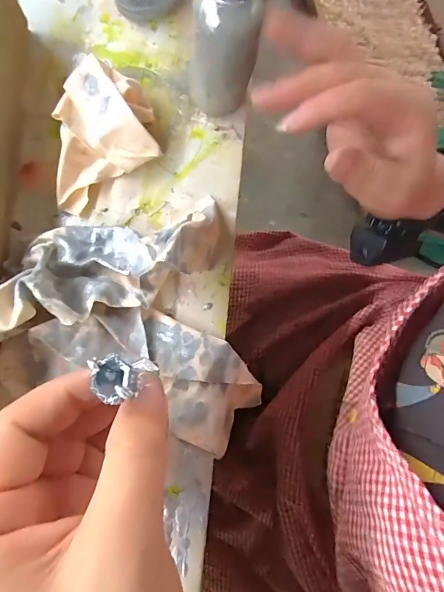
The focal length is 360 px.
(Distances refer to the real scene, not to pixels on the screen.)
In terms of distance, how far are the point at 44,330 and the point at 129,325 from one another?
4.5cm

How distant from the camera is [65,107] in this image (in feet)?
0.667

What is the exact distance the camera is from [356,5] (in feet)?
4.535

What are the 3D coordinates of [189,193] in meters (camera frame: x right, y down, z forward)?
(-0.022, -0.068, 0.228)

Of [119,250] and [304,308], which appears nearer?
[119,250]

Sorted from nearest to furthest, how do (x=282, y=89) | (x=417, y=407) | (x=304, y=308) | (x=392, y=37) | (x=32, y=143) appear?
(x=282, y=89)
(x=417, y=407)
(x=32, y=143)
(x=304, y=308)
(x=392, y=37)

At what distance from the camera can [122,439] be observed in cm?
11.6

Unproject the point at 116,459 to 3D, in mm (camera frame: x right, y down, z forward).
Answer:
(-34, 50, 112)

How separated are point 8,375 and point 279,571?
305mm

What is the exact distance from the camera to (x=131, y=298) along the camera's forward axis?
0.652 feet

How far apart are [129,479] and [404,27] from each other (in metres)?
1.805

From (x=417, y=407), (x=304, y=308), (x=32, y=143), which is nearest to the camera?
(x=417, y=407)

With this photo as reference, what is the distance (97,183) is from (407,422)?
0.227m

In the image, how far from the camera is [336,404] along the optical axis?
33.4 centimetres

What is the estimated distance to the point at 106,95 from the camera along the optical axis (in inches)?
7.97

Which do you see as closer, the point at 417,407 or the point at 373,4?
the point at 417,407

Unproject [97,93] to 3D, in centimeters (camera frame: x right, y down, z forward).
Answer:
(-7.6, -12.4, 20.4)

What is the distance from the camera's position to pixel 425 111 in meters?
0.192

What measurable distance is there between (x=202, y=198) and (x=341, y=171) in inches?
3.33

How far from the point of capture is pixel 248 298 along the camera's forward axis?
0.375 m

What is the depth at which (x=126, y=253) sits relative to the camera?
8.16 inches

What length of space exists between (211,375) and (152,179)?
13.0 centimetres

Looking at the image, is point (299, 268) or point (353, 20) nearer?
point (299, 268)
